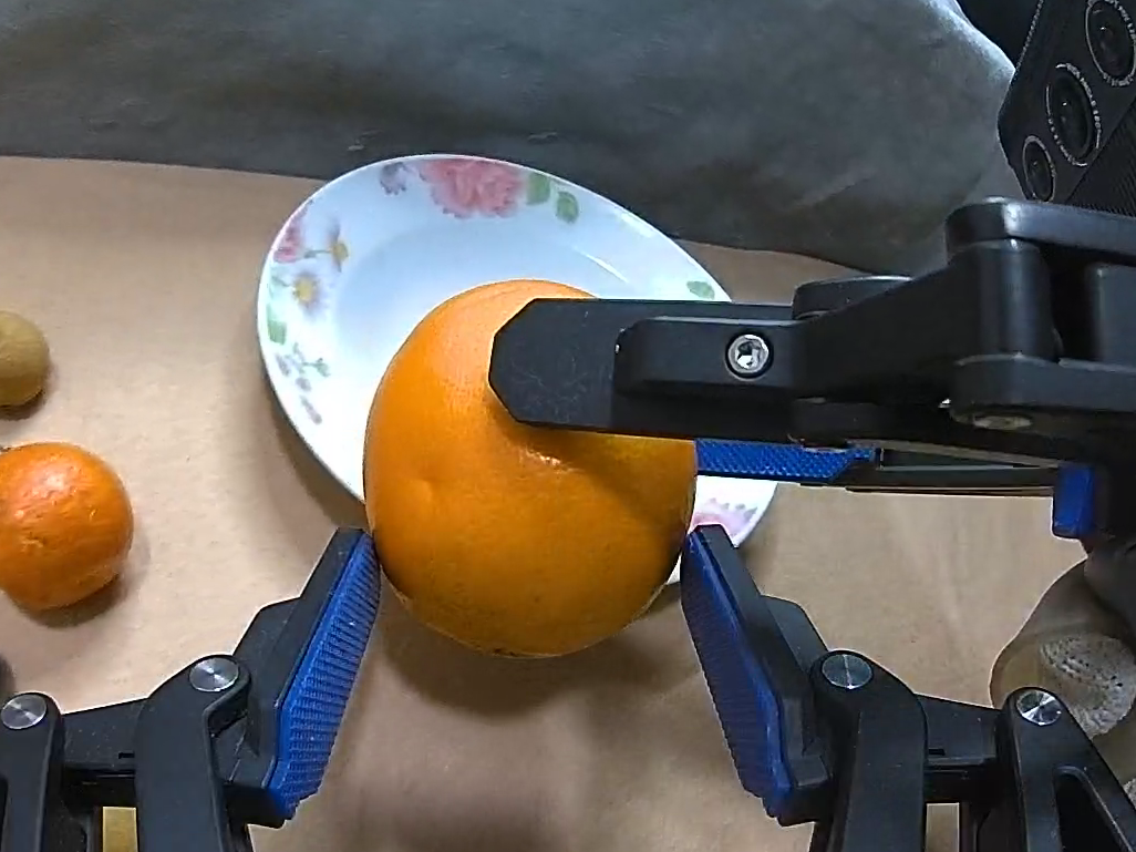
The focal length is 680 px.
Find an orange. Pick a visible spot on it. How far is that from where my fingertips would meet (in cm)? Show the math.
Where the fingertips would meet: at (530, 542), depth ≈ 13.1 cm
Orange: at (522, 540), depth ≈ 10.2 cm
Forward = object depth - fingertip depth = 10.2 - 13.1 = -2.9 cm
Right of the fingertips ≈ -0.1 cm
Down from the fingertips ≈ -0.8 cm
Distance = sqrt(forward^2 + right^2 + down^2) = sqrt((-2.9)^2 + (-0.1)^2 + (-0.8)^2) = 3.0 cm
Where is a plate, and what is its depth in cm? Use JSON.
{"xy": [399, 235], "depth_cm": 24.1}
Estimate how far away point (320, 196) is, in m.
0.217
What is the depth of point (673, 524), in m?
0.111
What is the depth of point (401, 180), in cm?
24.4
